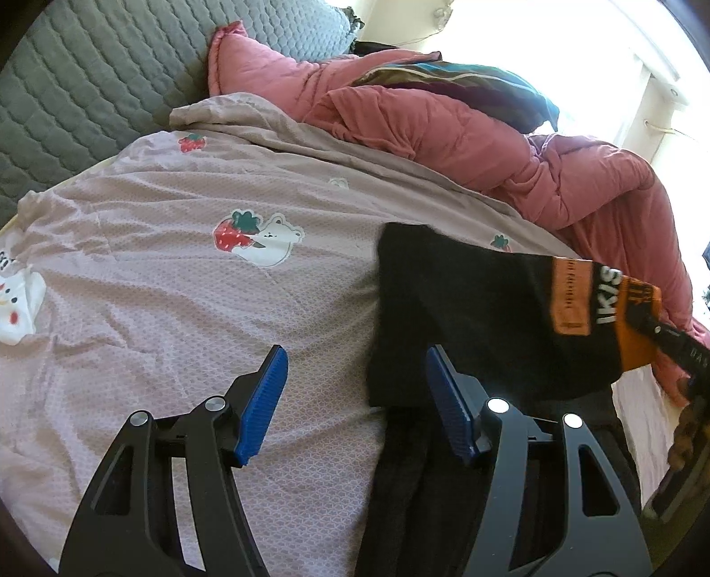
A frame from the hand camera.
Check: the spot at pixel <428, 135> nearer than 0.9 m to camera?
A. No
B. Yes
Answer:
B
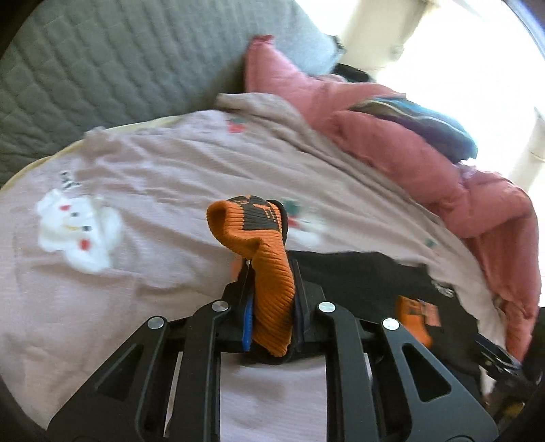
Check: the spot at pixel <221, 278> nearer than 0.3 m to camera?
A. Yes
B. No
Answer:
A
